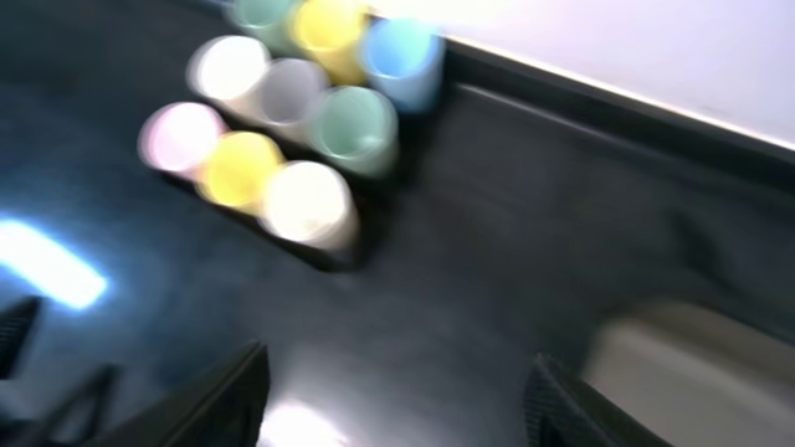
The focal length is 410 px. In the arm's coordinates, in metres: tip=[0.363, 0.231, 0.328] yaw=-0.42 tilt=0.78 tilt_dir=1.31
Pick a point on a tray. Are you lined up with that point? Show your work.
Tray: at (336, 258)
Spot straight below the gripper: (447, 350)
Offset right in the image ≈ -0.112 m
Offset up in the image ≈ 0.088 m
Image right, in the arm's axes = (cos(yaw), sin(yaw)) = (cos(-0.42), sin(-0.42)) = (0.913, -0.408)
Image up, in the arm's axes = (-sin(yaw), cos(yaw)) = (0.408, 0.913)
Move = offset right · image right + offset up · image up = -0.112 · (0.913, -0.408) + 0.088 · (0.408, 0.913) = (-0.066, 0.126) m
Goal = tip + move = (0.363, 0.231) + (-0.066, 0.126) = (0.297, 0.357) m
Distance to move = √((-0.066)² + 0.126²) = 0.142 m
Lined up (within 0.02 m)? 0.142 ≥ 0.02, so no
